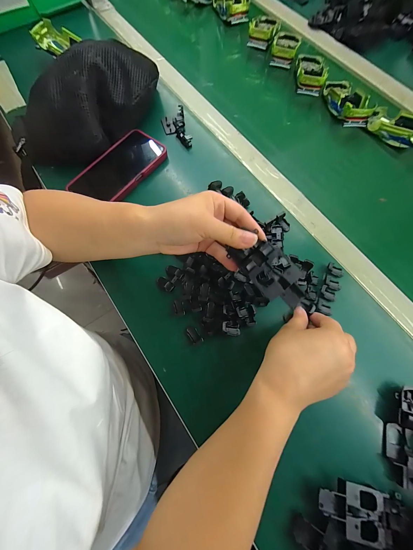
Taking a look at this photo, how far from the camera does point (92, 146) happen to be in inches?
14.18

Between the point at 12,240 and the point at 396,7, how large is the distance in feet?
2.693

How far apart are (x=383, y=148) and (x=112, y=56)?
47.9cm

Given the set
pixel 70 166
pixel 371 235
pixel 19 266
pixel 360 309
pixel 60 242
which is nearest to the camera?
pixel 19 266

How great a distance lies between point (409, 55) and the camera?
1.548ft

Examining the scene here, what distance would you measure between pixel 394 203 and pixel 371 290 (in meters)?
0.168

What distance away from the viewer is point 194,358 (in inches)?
11.57

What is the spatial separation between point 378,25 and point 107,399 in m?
0.830

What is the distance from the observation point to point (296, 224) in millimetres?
349

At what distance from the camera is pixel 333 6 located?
1.535ft

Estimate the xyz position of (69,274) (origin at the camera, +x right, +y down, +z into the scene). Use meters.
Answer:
(-0.638, -0.001, 1.039)

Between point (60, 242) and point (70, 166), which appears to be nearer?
point (60, 242)

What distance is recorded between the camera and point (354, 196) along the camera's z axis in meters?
0.369

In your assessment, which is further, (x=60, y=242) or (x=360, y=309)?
(x=360, y=309)

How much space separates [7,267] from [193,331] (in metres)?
0.215

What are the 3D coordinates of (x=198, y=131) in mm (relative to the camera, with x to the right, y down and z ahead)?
(-15, -264, 411)

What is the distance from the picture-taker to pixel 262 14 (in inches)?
19.37

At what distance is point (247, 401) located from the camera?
0.214m

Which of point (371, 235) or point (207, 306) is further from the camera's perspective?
point (371, 235)

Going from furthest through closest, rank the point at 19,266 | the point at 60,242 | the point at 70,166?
the point at 70,166 > the point at 60,242 > the point at 19,266

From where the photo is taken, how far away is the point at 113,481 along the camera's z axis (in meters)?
0.289

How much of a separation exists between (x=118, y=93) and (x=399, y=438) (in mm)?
609

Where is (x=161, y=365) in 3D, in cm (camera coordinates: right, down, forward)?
(-5.8, 11.7, 28.5)
